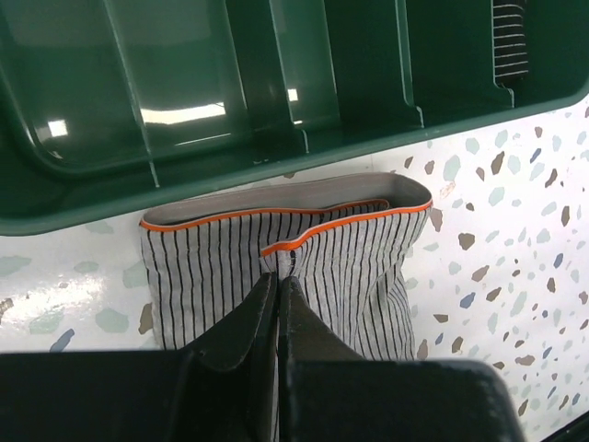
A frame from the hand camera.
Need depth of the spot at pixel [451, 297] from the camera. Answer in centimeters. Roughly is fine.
approx. 31 cm
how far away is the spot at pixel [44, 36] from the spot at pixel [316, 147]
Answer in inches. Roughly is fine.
approx. 5 in
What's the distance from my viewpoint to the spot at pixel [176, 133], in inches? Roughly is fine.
approx. 8 in
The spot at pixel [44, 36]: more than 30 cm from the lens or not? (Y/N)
N
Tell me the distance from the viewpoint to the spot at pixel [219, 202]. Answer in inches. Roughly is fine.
approx. 8 in
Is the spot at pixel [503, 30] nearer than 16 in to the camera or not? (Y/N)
Y
